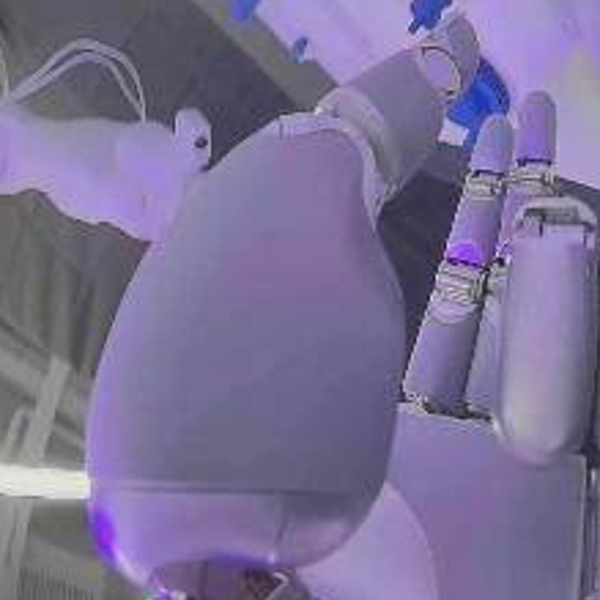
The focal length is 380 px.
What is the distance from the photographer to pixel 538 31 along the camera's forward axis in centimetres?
11.0

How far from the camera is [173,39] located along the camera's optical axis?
1002mm

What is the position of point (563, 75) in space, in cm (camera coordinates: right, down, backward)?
(11.1, -7.4, -11.8)

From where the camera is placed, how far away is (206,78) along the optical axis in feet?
3.41

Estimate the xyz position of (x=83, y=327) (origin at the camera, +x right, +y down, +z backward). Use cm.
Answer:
(-74.8, 10.3, -122.1)

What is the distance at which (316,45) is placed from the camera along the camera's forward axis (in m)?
0.29

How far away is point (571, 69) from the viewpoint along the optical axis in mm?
112

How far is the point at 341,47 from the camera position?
0.26 meters

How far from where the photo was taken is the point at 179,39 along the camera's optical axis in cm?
100.3

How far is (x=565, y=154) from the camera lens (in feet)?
0.52

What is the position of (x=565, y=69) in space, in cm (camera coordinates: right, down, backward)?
(11.0, -7.4, -11.5)

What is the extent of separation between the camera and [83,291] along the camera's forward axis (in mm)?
1195
